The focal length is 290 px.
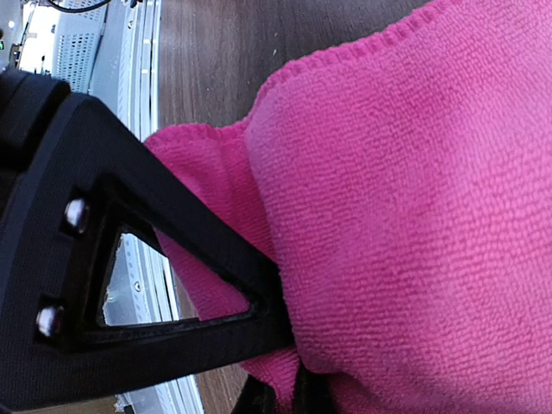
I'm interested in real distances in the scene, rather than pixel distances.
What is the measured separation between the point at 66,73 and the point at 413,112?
780mm

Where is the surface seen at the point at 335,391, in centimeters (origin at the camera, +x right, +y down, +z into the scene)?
(1.5, 5.1, 6.8)

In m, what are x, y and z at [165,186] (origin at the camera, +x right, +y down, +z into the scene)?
(-0.024, -0.004, 0.057)

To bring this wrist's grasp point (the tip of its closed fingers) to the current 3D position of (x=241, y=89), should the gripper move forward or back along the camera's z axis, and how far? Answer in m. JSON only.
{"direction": "forward", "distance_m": 0.022}

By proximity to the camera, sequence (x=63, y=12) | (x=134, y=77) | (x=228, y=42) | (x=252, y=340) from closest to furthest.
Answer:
(x=252, y=340), (x=228, y=42), (x=134, y=77), (x=63, y=12)

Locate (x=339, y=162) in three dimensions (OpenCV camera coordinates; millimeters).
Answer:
(13, -9, 63)

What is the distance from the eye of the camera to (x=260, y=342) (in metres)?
0.07

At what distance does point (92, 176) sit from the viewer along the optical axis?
46 millimetres

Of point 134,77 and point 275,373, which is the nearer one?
point 275,373

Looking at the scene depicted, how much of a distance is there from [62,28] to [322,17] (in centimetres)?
64.9

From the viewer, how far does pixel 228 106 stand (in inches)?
4.78

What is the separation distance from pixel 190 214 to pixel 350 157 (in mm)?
37

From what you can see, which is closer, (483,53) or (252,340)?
(483,53)

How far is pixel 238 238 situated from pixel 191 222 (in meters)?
0.01

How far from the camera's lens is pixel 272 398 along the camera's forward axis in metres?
0.06

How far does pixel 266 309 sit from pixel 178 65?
15.9 centimetres

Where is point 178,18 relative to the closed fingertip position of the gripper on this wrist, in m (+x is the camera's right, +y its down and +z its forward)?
(-0.073, -0.185, 0.075)

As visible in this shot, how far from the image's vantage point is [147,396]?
1.127 ft

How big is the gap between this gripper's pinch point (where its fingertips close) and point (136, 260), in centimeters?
20.1

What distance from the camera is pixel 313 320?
0.209 feet

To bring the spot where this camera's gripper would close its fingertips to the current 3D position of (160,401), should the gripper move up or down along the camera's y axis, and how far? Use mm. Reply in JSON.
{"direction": "down", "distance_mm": 177}

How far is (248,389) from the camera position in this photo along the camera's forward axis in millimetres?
67

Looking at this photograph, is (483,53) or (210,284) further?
(210,284)

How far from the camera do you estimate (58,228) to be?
0.04 m

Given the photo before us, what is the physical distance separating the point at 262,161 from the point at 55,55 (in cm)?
70.6

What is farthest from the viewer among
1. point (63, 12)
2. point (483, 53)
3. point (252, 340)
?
point (63, 12)

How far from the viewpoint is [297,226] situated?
6.9 centimetres
